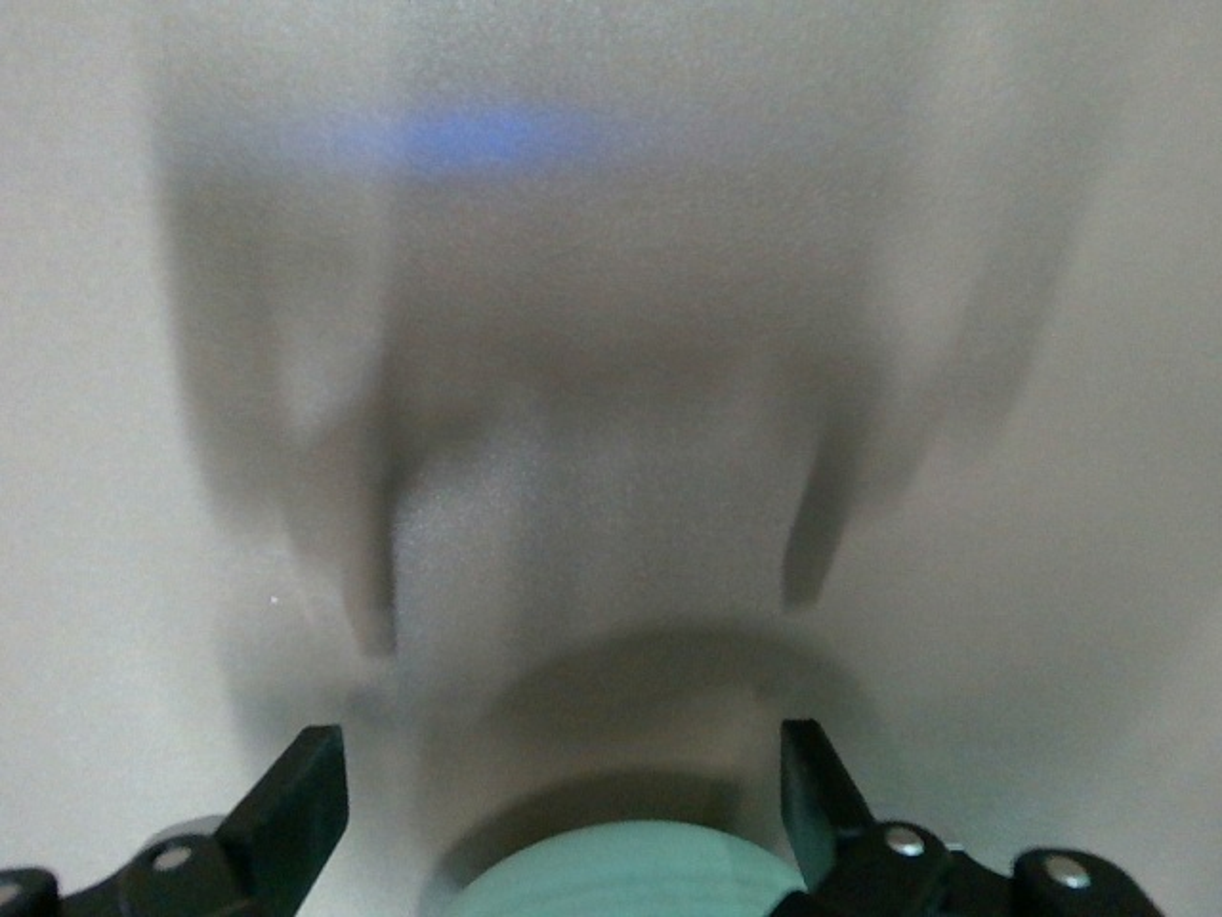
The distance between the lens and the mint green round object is 16.7 cm.
